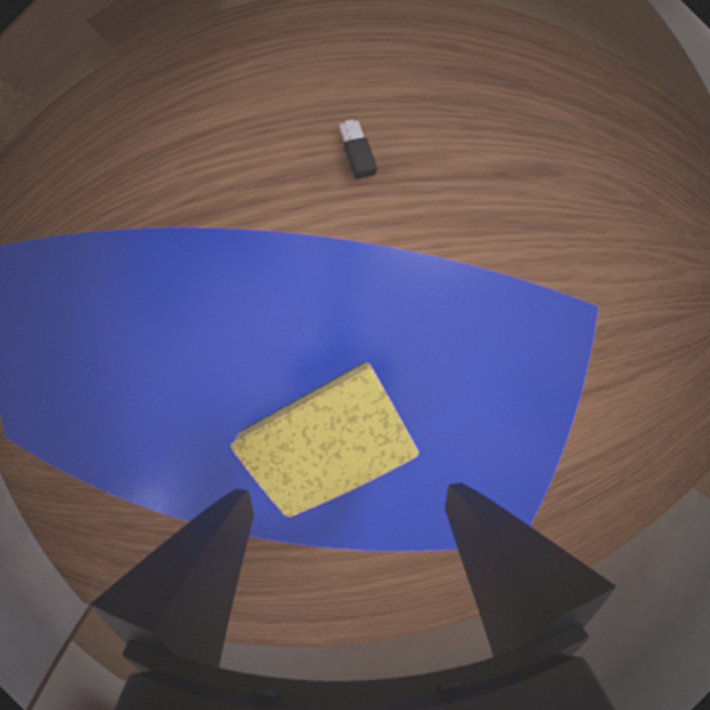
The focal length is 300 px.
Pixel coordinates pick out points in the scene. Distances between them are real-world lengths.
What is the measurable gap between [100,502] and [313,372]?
0.262m

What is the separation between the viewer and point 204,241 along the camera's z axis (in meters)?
0.165

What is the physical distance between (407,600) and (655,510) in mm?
408

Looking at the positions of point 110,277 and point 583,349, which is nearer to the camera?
point 110,277

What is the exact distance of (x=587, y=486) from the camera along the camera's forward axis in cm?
21.8

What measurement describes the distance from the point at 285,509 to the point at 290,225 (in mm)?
177

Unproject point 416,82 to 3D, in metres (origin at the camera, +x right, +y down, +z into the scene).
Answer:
(0.044, -0.196, 0.151)

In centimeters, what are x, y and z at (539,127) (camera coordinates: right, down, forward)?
(14.6, -18.2, 15.9)

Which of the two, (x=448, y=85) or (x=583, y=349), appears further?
(x=583, y=349)

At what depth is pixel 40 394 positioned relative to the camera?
0.173m

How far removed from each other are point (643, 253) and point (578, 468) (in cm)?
21.5

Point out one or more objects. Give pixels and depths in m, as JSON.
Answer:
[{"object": "plug", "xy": [358, 150], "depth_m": 0.149}, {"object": "sponge", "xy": [326, 441], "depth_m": 0.165}]

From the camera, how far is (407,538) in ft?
0.690

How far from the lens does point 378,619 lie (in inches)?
9.17

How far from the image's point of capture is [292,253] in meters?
0.170

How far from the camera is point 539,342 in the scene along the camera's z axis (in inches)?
7.39

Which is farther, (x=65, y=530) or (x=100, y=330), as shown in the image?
(x=65, y=530)

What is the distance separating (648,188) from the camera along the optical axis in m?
0.168
